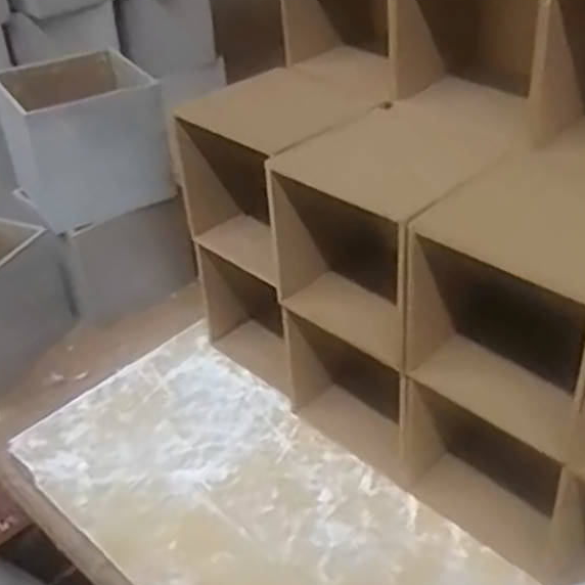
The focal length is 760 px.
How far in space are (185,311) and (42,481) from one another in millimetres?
219

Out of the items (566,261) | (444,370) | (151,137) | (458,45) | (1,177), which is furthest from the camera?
(1,177)

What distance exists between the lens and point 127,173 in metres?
0.688

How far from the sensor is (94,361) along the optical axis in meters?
0.693

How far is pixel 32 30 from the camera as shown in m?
0.823

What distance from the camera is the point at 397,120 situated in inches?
20.17

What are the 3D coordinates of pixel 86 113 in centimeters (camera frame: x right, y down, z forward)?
(-16.5, -14.5, 61.9)

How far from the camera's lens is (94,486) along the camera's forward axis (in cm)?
56.9

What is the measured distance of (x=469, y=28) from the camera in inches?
23.16

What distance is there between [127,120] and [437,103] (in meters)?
0.270

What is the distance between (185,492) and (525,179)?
32.0 centimetres

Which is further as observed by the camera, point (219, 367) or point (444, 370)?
point (219, 367)

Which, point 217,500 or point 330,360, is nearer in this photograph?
point 217,500

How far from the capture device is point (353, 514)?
0.529m

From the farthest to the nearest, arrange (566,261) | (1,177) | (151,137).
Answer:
(1,177) > (151,137) > (566,261)

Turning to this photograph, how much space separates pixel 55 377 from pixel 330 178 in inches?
13.50

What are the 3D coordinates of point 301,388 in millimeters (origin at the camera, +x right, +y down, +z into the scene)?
(7, 74, 606)

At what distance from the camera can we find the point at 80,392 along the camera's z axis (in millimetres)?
651

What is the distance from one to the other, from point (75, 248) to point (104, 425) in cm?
15.6

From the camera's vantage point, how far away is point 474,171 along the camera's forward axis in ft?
1.467

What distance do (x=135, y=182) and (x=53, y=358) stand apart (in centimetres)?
17.4

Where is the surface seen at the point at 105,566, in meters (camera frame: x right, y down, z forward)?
(-0.122, 0.179, 0.525)
